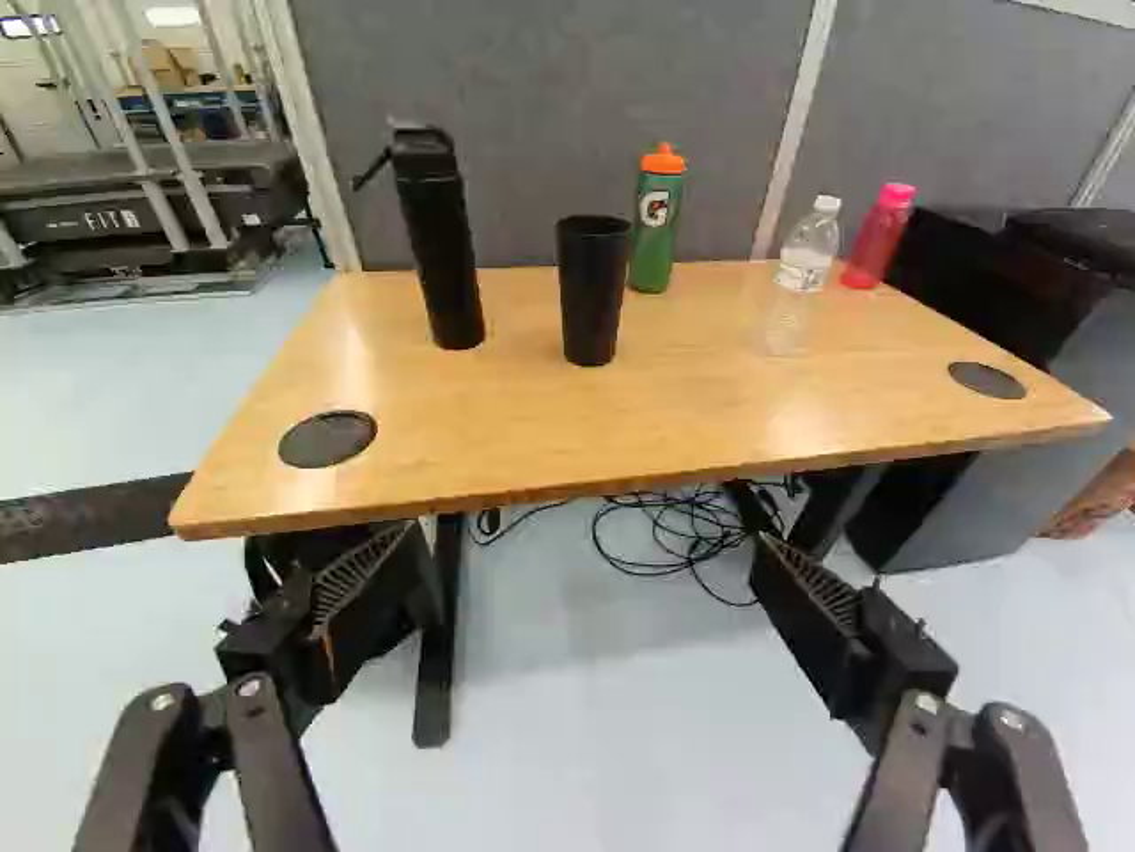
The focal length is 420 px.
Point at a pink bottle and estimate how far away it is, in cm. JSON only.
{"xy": [878, 236], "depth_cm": 74.5}
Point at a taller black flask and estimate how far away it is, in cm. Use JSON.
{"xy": [440, 249], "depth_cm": 50.3}
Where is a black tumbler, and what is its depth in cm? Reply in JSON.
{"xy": [589, 293], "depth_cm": 49.9}
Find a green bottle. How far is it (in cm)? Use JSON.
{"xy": [655, 233], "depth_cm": 69.7}
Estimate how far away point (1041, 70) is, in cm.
79.6
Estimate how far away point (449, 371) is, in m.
0.549
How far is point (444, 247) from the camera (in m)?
0.503
